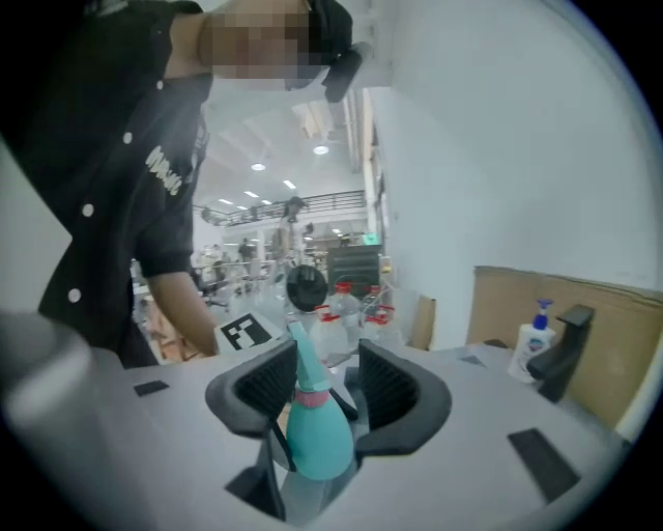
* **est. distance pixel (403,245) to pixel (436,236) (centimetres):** 63.8
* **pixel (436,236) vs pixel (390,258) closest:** pixel (436,236)
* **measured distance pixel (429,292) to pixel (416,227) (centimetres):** 47.1
